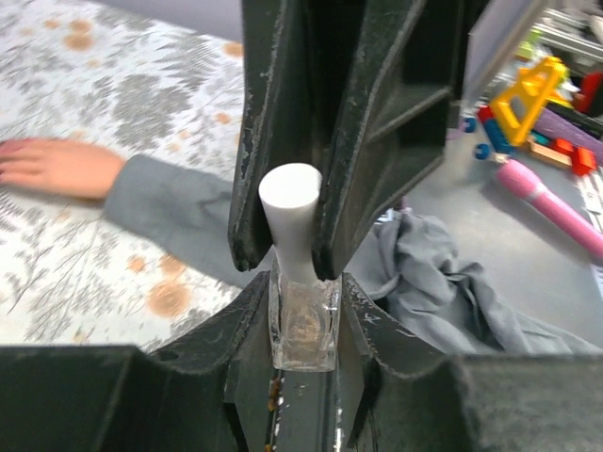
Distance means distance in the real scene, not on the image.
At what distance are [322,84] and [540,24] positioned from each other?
1.212m

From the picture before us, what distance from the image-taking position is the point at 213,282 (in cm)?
44.8

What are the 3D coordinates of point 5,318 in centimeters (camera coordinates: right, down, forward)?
(-27.6, 8.6, 37.8)

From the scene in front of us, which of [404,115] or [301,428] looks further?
[301,428]

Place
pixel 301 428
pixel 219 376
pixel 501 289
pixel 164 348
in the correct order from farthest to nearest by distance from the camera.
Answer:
1. pixel 501 289
2. pixel 301 428
3. pixel 164 348
4. pixel 219 376

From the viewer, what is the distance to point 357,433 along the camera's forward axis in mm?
74

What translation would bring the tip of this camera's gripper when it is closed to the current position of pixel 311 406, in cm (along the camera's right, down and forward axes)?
(0.9, 15.9, 25.0)

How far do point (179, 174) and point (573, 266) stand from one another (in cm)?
58.4

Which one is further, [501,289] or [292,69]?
[501,289]

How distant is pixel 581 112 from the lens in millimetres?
840

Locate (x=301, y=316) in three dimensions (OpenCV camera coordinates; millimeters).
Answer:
(0, 28, 124)

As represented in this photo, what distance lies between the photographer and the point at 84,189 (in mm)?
439

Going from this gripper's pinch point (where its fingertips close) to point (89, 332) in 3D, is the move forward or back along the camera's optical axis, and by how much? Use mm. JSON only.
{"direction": "forward", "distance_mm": 240}

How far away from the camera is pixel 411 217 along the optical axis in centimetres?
41.3

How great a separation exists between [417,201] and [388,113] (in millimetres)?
504

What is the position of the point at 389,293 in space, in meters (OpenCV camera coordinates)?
(0.097, 0.074, 0.441)

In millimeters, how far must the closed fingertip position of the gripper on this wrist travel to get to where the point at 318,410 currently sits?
299

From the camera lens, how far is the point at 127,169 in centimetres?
44.1

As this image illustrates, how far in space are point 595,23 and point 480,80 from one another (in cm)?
71.2

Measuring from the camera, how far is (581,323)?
1.789 ft

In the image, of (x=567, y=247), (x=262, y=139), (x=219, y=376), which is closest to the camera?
(x=219, y=376)

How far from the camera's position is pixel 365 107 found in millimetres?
92

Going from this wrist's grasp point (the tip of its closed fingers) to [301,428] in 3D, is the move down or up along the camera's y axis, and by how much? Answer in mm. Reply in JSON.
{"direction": "down", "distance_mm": 175}

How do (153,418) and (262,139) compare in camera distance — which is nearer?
(153,418)

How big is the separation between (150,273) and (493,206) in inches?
20.21

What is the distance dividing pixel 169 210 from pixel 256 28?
369 millimetres

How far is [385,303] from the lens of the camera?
1.516 ft
